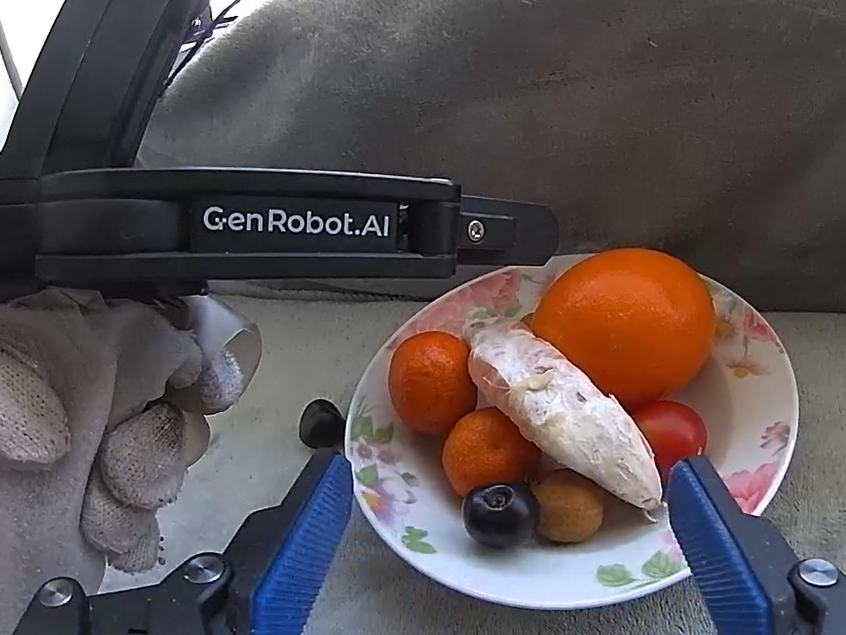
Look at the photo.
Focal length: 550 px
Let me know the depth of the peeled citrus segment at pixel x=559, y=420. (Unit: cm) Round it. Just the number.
17
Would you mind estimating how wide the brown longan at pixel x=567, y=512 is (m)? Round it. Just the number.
0.02
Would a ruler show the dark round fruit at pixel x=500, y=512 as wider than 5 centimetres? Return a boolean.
False
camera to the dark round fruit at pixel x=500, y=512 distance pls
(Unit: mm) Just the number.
166
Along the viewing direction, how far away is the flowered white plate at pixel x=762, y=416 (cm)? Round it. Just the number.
18
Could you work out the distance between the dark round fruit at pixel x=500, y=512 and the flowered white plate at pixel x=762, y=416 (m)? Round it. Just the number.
0.10
